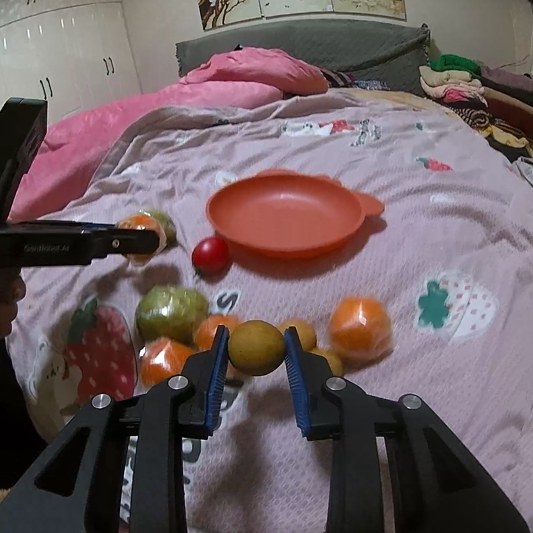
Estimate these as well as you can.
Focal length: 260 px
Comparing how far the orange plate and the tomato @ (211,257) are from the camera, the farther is the orange plate.
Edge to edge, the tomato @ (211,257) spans 3.2 cm.
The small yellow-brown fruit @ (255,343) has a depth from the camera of 10.3 cm.
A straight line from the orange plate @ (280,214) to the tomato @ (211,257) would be 9.2 cm long.
